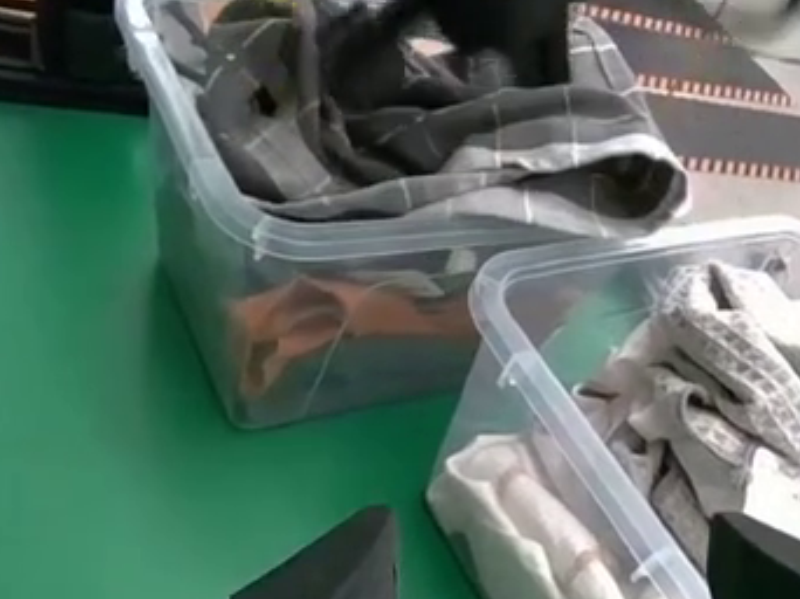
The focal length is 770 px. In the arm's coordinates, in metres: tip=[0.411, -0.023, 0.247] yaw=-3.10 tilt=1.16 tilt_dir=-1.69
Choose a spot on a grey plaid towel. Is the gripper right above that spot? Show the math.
Grey plaid towel: pixel (431, 125)
Where the gripper would land: below the picture
Error right in the picture ~ -0.015 m
Error up in the picture ~ 0.215 m
Picture right, in the arm's axes = (cos(yaw), sin(yaw)) = (cos(-3.10), sin(-3.10)) = (-0.999, -0.042)
Picture up, in the arm's axes = (-sin(yaw), cos(yaw)) = (0.042, -0.999)
Move = error right * picture right + error up * picture up = -0.015 * (-0.999, -0.042) + 0.215 * (0.042, -0.999) = (0.024, -0.214) m
New position = tip + move = (0.411, -0.023) + (0.024, -0.214) = (0.435, -0.237) m
Length of the move = sqrt(0.024**2 + (-0.214)**2) = 0.215 m
Lined up (within 0.02 m)? 0.215 >= 0.02, so no
